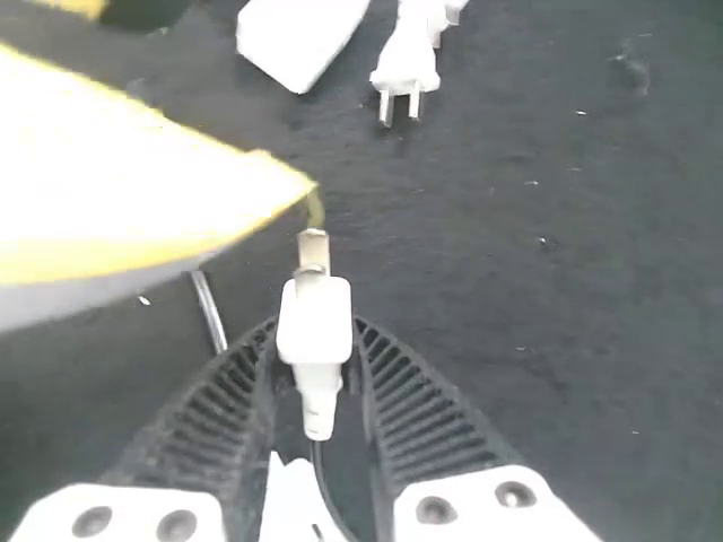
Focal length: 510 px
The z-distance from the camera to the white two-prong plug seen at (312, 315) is 11.1 centimetres.
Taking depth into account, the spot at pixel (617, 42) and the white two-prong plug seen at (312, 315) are 21.0 centimetres apart.
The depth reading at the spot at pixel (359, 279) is 19.0 centimetres.
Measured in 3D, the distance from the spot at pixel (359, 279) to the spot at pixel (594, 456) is 11.4 centimetres.
